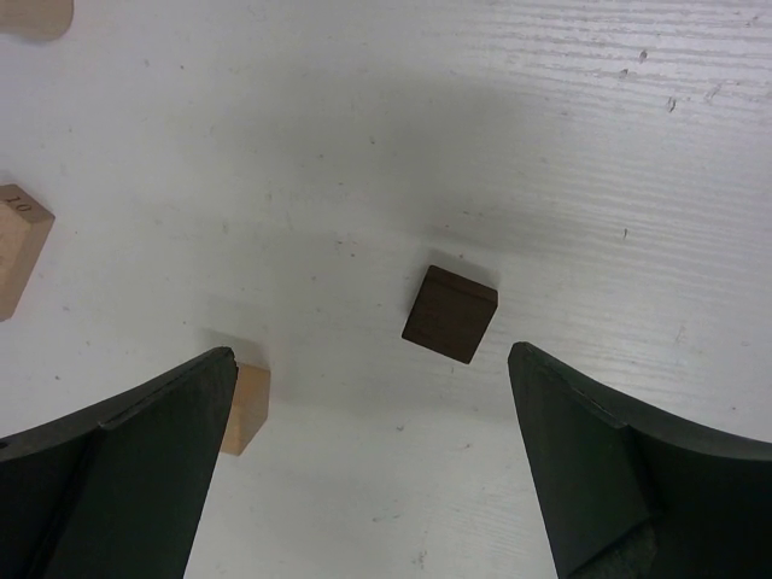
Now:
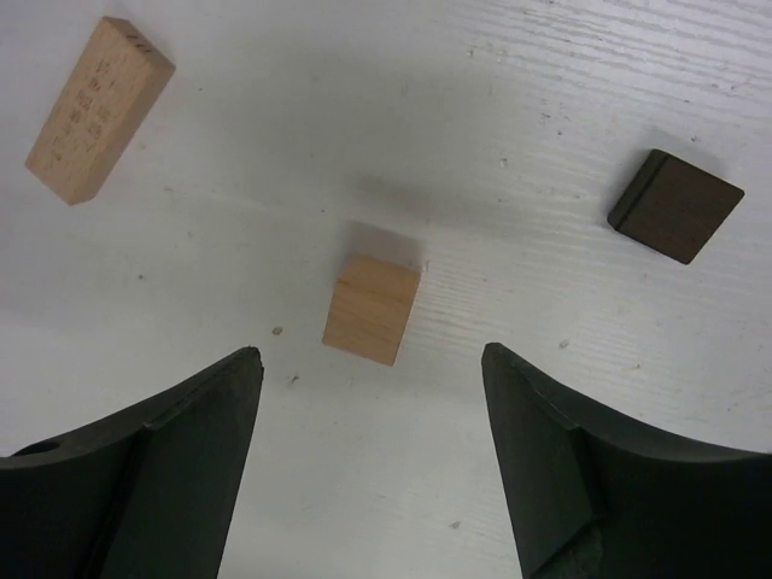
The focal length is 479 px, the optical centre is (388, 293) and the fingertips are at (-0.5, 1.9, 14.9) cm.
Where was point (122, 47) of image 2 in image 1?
[4, 210]
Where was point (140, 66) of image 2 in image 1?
[19, 223]
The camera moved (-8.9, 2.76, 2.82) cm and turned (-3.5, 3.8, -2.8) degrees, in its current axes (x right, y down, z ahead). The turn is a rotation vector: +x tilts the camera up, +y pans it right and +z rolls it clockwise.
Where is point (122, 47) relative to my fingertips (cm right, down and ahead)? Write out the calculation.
Match in image 1: (4, 210)
Lens distortion: small
With the camera's turn undone = (4, 210) rotated by (3.5, -3.8, 2.8) degrees = (-52, 153)
Disparity in x = -52 − 122 = -174 px
Pixels from centre = -52 − 388 = -440 px
Depth = (focal length × move right − pixels from centre × move ahead) / disparity = (479 × (-8.9) − (-440) × 2.82) / (-174) = (-4263.1 − (-1240.8)) / (-174) = -3022.3 / (-174) = 17.4 cm
Right of the camera ≈ -9.8 cm
Down from the camera ≈ -9.1 cm
Offset = (right, down, depth) − fingertips = (-9.8, -9.1, 17.4) − (-0.5, 1.9, 14.9) = (-9.3, -11.0, 2.5) cm
Between the fingers? no
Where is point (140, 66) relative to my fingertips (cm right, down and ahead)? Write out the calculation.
Match in image 1: (19, 223)
Lens distortion: small
With the camera's turn undone = (19, 223) rotated by (3.5, -3.8, 2.8) degrees = (-35, 168)
Disparity in x = -35 − 140 = -175 px
Pixels from centre = -35 − 388 = -423 px
Depth = (focal length × move right − pixels from centre × move ahead) / disparity = (479 × (-8.9) − (-423) × 2.82) / (-175) = (-4263.1 − (-1192.86)) / (-175) = -3070.24 / (-175) = 17.5 cm
Right of the camera ≈ -9.2 cm
Down from the camera ≈ -8.4 cm
Offset = (right, down, depth) − fingertips = (-9.2, -8.4, 17.5) − (-0.5, 1.9, 14.9) = (-8.7, -10.3, 2.6) cm
Between the fingers? no
